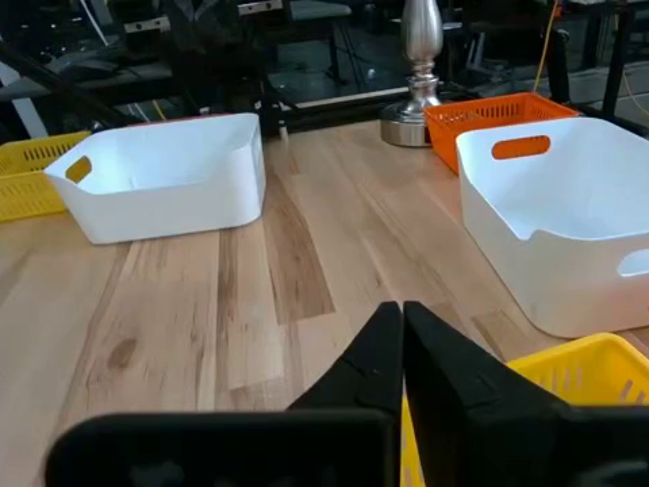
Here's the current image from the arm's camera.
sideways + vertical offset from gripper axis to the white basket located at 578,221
right by 7.4 in, then down by 2.6 in
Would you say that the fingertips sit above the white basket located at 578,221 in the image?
no
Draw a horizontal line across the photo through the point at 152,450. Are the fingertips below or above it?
above
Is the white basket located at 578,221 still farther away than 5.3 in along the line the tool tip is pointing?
yes
